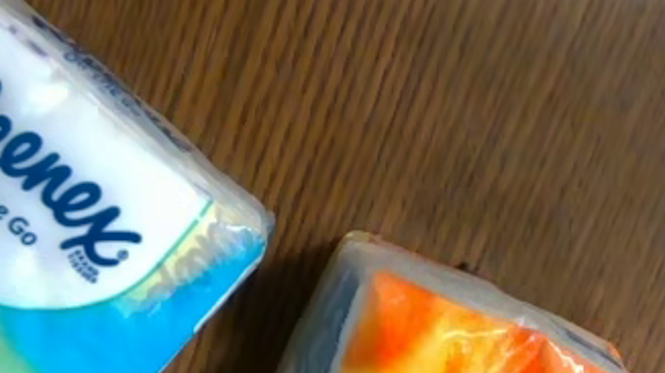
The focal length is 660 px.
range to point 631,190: 11.2 centimeters
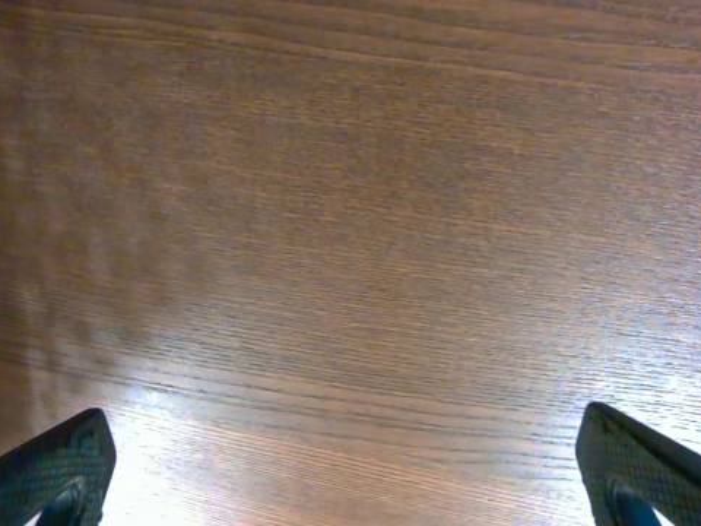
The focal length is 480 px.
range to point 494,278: 19.0 centimeters
